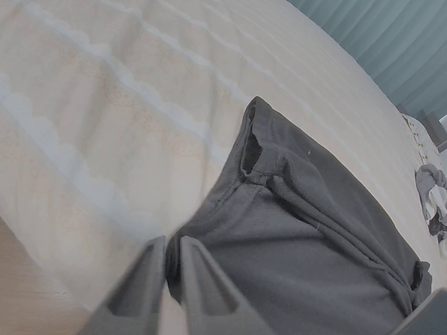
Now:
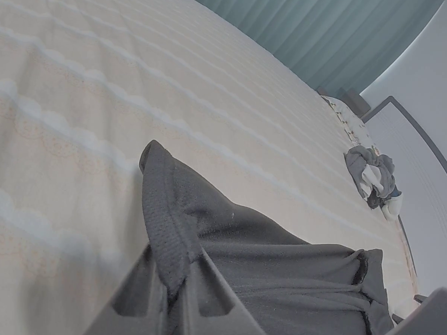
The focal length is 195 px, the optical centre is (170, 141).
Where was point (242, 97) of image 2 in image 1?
[323, 78]
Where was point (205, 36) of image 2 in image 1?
[290, 25]
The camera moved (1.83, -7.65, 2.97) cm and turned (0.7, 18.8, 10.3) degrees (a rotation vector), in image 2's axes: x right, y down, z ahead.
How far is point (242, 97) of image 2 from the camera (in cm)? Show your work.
Match in image 1: (323, 78)
Lens distortion: too large to triangulate
Estimated depth ≈ 36.6 cm
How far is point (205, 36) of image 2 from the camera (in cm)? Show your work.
Match in image 1: (290, 25)
Lens distortion: too large to triangulate
Estimated depth ≈ 53.2 cm
